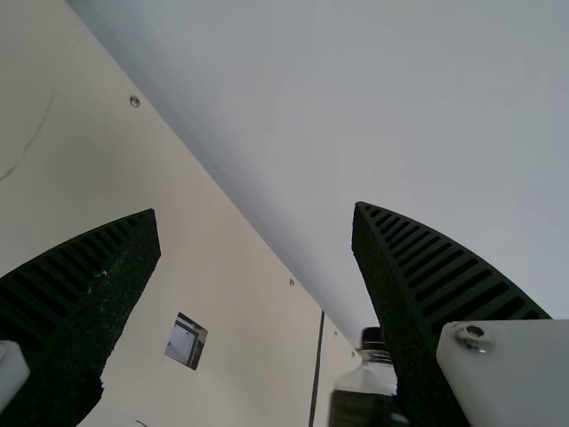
How far from the spot at pixel (x=527, y=350) is the spot at pixel (x=432, y=193) (cm)? 51.3
Estimate the distance between the camera and the spot at pixel (x=432, y=193). Give it in cm. 54.0
How far into the scene is the spot at pixel (x=41, y=88), counting from the camera (cm)? 32.2
Depth estimate for the spot at pixel (x=527, y=350), please. Give it in cm. 6.4
